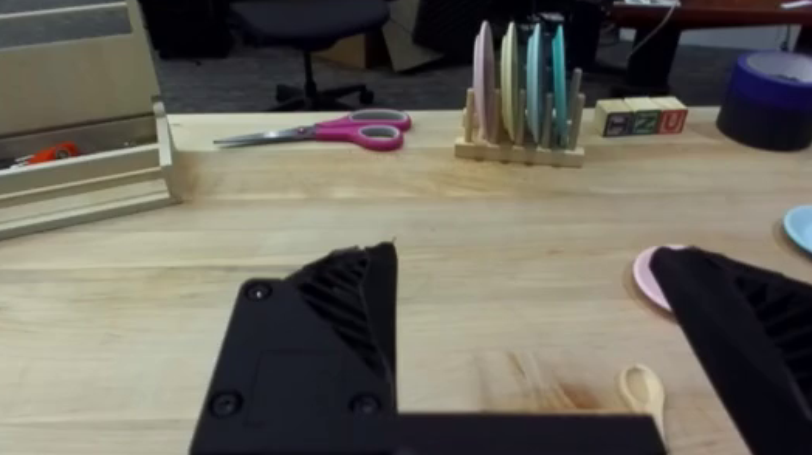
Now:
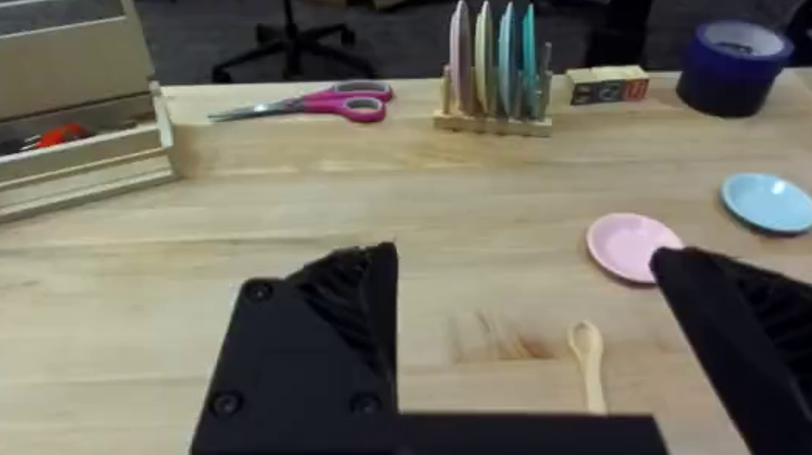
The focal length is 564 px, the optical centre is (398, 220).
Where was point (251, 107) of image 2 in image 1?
[261, 134]
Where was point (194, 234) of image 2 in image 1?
[187, 260]
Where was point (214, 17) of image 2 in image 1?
[236, 78]
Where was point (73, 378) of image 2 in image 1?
[27, 417]
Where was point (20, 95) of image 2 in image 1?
[15, 111]
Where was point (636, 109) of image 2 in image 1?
[674, 141]
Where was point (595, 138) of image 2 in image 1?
[633, 169]
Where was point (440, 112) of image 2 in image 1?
[462, 140]
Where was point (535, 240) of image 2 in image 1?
[572, 273]
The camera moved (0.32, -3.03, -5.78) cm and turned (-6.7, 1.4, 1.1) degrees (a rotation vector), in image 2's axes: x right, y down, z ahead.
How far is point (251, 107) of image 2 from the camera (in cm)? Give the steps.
In image 1: (261, 134)
Lens distortion: small
Corrected for the turn = (261, 134) rotated by (6.7, -1.4, -1.1) degrees = (240, 67)
Shift in y = 67 − 107 = -40 px
Pixels from centre = 67 − 220 = -153 px
Depth = (focal length × move down − pixels from centre × move ahead) ÷ shift = (564 × (-3.03) − (-153) × (-5.78)) ÷ (-40) = (-1708.92 − 884.34) ÷ (-40) = -2593.26 ÷ (-40) = 64.8 cm
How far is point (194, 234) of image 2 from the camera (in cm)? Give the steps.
In image 1: (187, 260)
Lens distortion: small
Corrected for the turn = (187, 260) rotated by (6.7, -1.4, -1.1) degrees = (172, 198)
Shift in y = 198 − 234 = -36 px
Pixels from centre = 198 − 220 = -22 px
Depth = (focal length × move down − pixels from centre × move ahead) ÷ shift = (564 × (-3.03) − (-22) × (-5.78)) ÷ (-36) = (-1708.92 − 127.16) ÷ (-36) = -1836.08 ÷ (-36) = 51.0 cm
